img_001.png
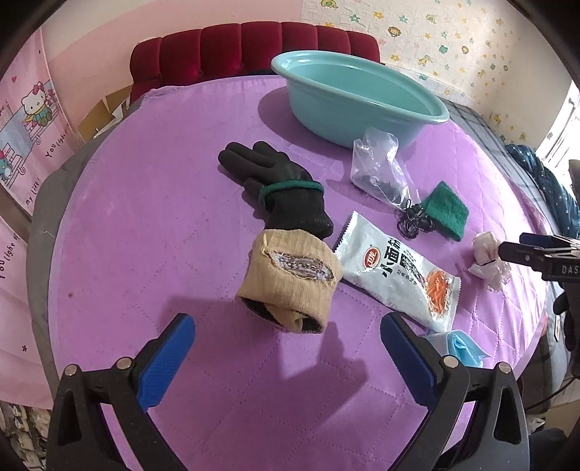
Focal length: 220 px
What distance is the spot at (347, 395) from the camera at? 5.6 inches
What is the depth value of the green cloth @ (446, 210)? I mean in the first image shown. 8.9 inches
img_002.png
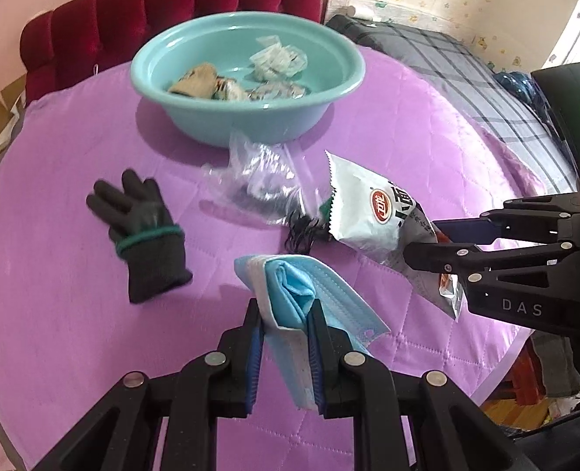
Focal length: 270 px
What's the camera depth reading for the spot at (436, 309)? 9.4 inches
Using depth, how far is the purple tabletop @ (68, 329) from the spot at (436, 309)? 14.3 inches
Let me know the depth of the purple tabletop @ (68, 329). 6.9 inches
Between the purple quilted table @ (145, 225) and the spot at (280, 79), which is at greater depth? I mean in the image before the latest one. the spot at (280, 79)
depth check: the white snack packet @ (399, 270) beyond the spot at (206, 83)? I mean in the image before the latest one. no
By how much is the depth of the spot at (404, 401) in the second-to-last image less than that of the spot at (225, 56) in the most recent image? 7.8 inches
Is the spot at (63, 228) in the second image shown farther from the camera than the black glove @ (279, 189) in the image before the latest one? yes
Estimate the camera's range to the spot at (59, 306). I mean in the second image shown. 7.2 inches
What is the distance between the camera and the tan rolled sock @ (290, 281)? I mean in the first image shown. 5.5 inches
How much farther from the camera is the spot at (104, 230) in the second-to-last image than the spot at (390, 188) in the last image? 1.0 inches
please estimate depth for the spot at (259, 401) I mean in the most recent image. 7.4 inches
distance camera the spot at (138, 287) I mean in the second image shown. 7.4 inches
